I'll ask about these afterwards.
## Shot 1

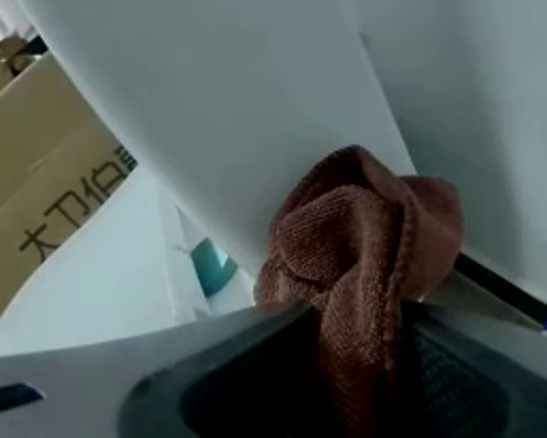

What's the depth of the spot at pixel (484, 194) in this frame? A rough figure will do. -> About 12 in.
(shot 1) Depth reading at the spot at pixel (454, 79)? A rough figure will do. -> About 8 in.
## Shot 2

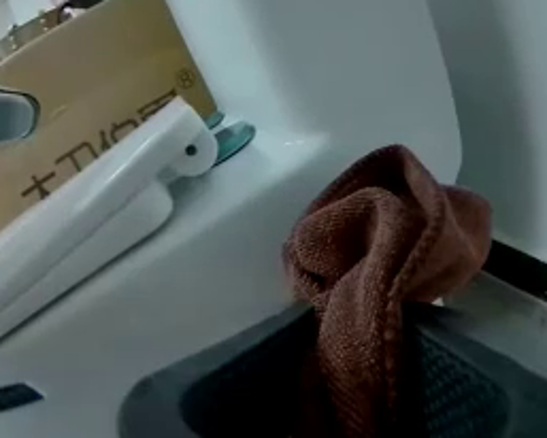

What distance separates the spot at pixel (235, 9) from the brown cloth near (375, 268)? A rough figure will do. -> About 6 in.
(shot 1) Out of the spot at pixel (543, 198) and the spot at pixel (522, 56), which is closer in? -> The spot at pixel (522, 56).
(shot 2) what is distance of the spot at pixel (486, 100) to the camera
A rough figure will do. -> About 10 in.
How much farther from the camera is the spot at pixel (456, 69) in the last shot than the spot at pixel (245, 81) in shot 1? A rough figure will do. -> 6 in.
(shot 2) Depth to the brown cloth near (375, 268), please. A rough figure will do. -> About 4 in.
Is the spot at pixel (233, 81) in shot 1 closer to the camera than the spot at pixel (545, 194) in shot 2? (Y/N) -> Y.
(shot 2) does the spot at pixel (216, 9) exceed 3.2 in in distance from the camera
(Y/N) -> Y.
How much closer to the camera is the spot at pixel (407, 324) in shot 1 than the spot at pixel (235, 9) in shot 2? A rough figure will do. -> 2 in.
